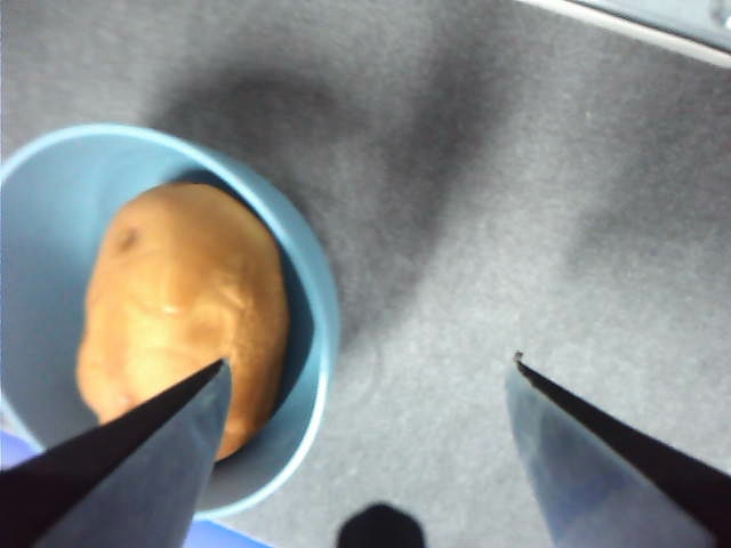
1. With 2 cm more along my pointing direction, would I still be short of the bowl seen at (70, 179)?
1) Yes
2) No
1) Yes
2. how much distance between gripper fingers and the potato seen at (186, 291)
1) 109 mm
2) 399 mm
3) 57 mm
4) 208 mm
3) 57 mm
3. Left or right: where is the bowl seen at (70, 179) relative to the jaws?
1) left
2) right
1) left
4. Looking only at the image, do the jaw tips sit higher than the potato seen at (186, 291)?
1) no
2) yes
1) no
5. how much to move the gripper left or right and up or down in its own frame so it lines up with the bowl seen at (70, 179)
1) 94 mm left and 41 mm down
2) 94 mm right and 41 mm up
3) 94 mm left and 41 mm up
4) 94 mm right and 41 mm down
3) 94 mm left and 41 mm up
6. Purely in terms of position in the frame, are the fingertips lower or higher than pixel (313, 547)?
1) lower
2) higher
2) higher
